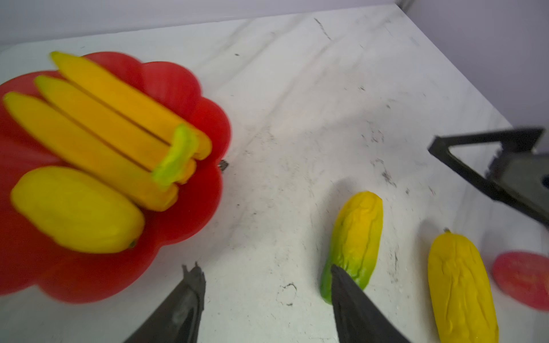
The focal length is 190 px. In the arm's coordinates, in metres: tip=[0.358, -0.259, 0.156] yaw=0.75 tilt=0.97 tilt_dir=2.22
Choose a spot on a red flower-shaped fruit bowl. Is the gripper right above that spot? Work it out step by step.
Red flower-shaped fruit bowl: at (79, 277)
Where the gripper would land: (250, 281)
Error right in the picture ~ -0.140 m
Error up in the picture ~ 0.004 m
Picture right, in the arm's axes = (cos(yaw), sin(yaw)) = (cos(0.75), sin(0.75)) = (0.732, 0.682)
Picture up, in the arm's axes = (-sin(yaw), cos(yaw)) = (-0.682, 0.732)
Move = error right * picture right + error up * picture up = -0.140 * (0.732, 0.682) + 0.004 * (-0.682, 0.732) = (-0.105, -0.093) m
New position = tip + move = (0.358, -0.259) + (-0.105, -0.093) = (0.253, -0.352) m
Length of the move = sqrt((-0.105)**2 + (-0.093)**2) = 0.140 m
Lined up (within 0.02 m)? 0.140 >= 0.02, so no
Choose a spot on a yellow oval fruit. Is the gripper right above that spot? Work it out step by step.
Yellow oval fruit: at (73, 207)
Where the gripper would land: (250, 281)
Error right in the picture ~ -0.152 m
Error up in the picture ~ 0.051 m
Picture right, in the arm's axes = (cos(yaw), sin(yaw)) = (cos(0.75), sin(0.75)) = (0.732, 0.682)
Picture up, in the arm's axes = (-sin(yaw), cos(yaw)) = (-0.682, 0.732)
Move = error right * picture right + error up * picture up = -0.152 * (0.732, 0.682) + 0.051 * (-0.682, 0.732) = (-0.146, -0.066) m
New position = tip + move = (0.358, -0.259) + (-0.146, -0.066) = (0.212, -0.325) m
Length of the move = sqrt((-0.146)**2 + (-0.066)**2) = 0.160 m
Lined up (within 0.02 m)? 0.160 >= 0.02, so no
